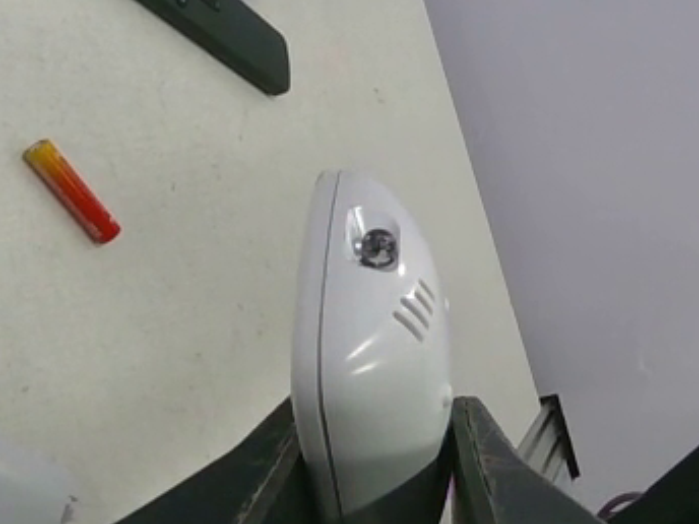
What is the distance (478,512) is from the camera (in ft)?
0.285

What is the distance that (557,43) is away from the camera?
2.476ft

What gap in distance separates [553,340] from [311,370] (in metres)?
0.740

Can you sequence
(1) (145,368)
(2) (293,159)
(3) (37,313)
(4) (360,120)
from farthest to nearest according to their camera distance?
1. (4) (360,120)
2. (2) (293,159)
3. (1) (145,368)
4. (3) (37,313)

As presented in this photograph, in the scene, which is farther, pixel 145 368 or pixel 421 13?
pixel 421 13

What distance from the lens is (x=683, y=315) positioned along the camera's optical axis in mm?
744

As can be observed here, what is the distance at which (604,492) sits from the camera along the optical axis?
809 mm

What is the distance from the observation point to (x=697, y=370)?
2.448ft

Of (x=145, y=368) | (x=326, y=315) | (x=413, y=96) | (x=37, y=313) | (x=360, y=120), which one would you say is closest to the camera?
(x=326, y=315)

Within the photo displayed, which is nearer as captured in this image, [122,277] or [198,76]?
[122,277]

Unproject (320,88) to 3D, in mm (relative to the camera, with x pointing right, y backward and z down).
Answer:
(-18, -528, -112)

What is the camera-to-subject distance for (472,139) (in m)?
0.804

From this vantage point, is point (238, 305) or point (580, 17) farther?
point (580, 17)

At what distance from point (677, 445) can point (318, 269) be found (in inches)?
30.05

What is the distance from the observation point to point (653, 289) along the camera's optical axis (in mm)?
751

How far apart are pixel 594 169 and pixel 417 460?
69.6 cm

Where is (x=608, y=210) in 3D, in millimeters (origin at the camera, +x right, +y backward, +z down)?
(250, -758, -50)

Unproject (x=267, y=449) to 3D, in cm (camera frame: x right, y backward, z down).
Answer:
(-1.1, -11.1, 2.6)

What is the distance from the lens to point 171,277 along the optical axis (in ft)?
1.155

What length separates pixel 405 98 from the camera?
662mm

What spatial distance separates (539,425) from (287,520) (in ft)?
2.304

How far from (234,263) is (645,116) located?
489 millimetres

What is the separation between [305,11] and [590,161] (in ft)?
1.140
